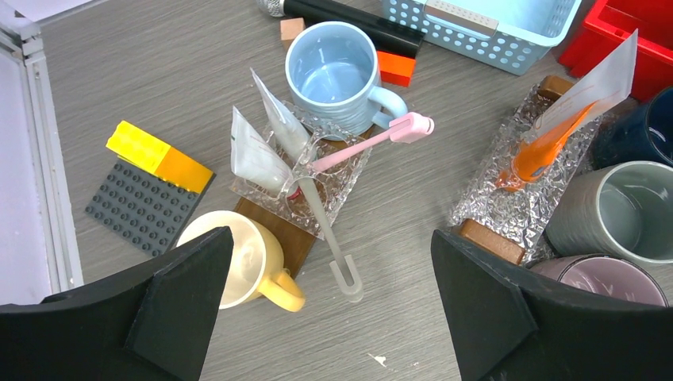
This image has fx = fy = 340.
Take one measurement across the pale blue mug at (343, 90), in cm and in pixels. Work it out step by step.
Physical size ≈ 12.1 cm
Edges: (309, 28), (365, 131)
Size in the image = √((365 - 309)² + (131 - 28)²) = 117 px
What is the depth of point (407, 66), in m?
0.417
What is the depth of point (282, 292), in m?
0.281
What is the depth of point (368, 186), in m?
0.416
